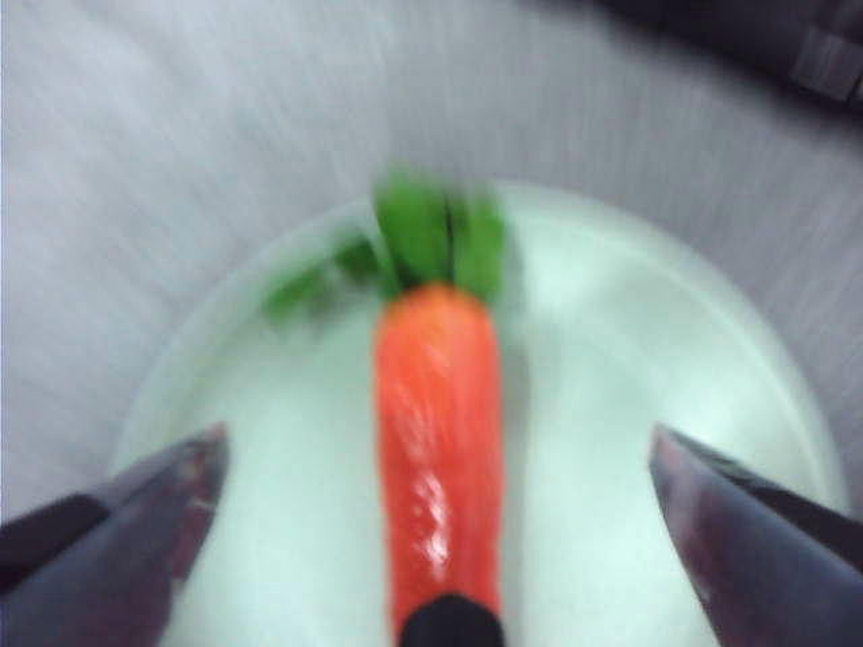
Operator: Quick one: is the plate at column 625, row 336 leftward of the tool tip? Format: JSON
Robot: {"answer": false}
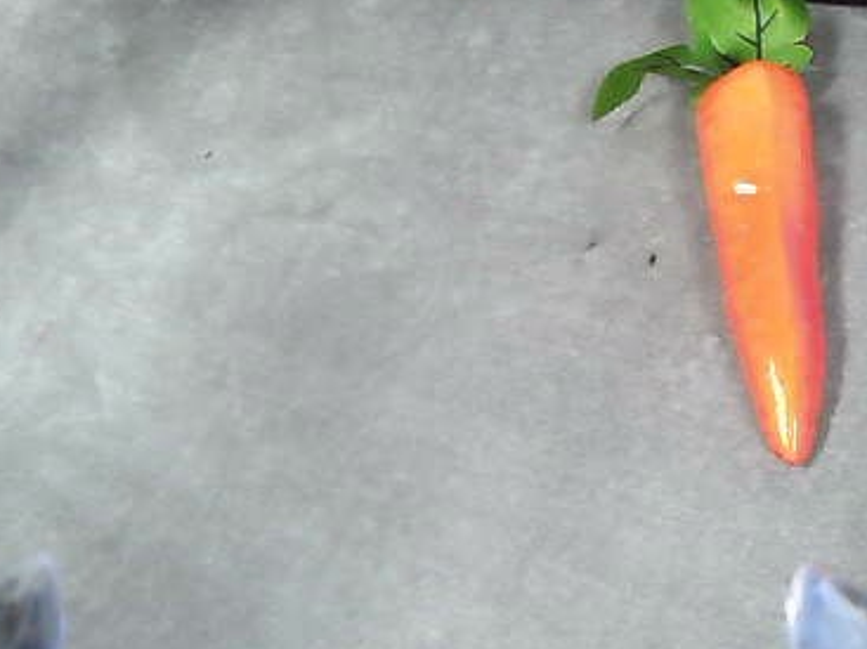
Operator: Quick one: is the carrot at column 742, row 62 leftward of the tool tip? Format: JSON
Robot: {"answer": false}
